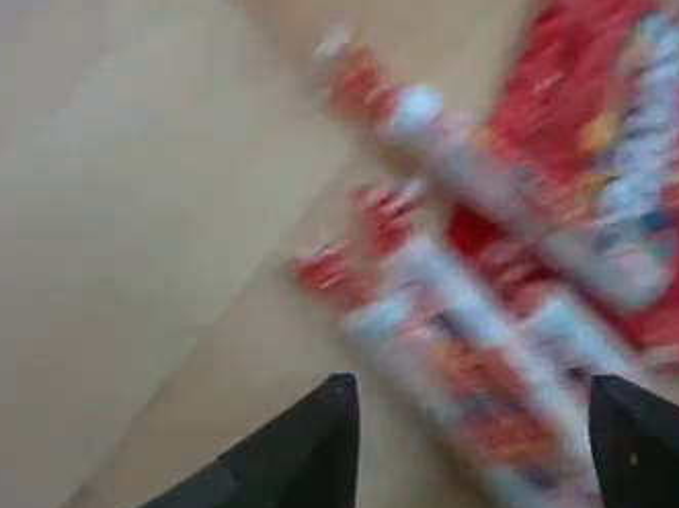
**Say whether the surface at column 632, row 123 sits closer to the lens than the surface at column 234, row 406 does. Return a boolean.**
False

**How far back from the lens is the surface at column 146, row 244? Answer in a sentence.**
The surface at column 146, row 244 sits about 11.5 cm away.

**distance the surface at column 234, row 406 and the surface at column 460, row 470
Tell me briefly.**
Best guess: 4.5 cm.

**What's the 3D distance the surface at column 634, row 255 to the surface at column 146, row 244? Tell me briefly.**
~9.3 cm

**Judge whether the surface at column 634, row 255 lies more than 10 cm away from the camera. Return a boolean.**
True

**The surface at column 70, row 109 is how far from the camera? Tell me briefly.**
11.5 cm, roughly.

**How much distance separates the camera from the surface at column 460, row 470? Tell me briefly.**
Depth: 12.4 cm.

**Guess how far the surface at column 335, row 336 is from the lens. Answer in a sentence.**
Its depth is about 12.2 cm.

